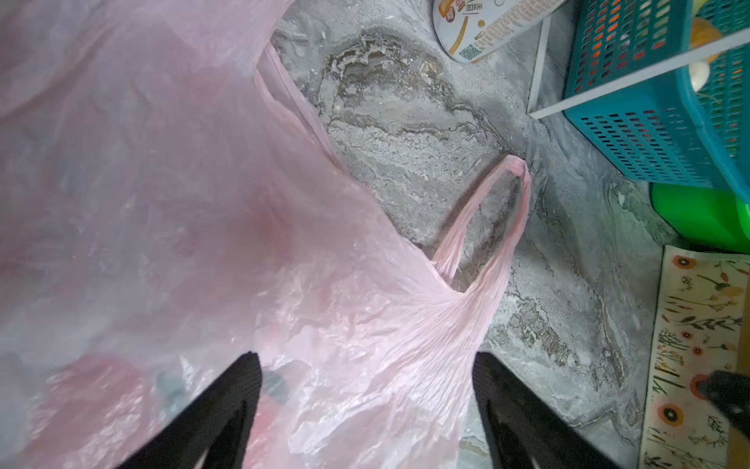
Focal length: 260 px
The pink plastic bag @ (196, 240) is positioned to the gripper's left.
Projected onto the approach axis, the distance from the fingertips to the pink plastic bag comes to 66 millimetres.
